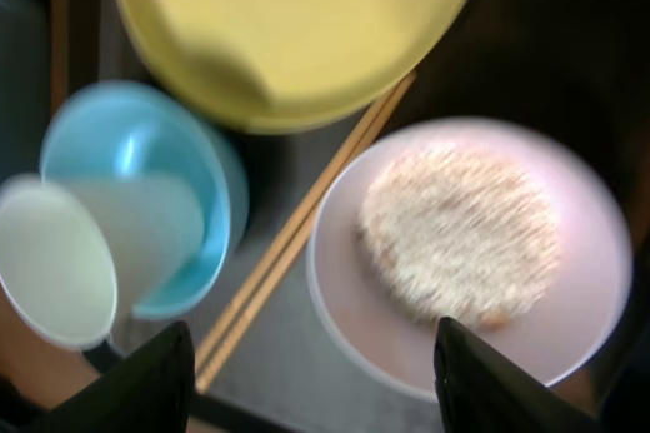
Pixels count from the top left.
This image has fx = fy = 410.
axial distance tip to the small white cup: 9 centimetres.
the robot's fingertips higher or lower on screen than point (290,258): Lower.
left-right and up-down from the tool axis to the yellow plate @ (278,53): Left by 2 centimetres, up by 6 centimetres.
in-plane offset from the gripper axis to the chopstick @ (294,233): Left by 1 centimetre, down by 4 centimetres.
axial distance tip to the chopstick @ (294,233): 13 centimetres.
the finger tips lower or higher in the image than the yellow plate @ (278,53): Lower.
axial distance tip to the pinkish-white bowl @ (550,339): 7 centimetres.
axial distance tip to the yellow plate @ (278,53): 15 centimetres.
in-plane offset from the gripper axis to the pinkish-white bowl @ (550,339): Right by 11 centimetres, down by 6 centimetres.
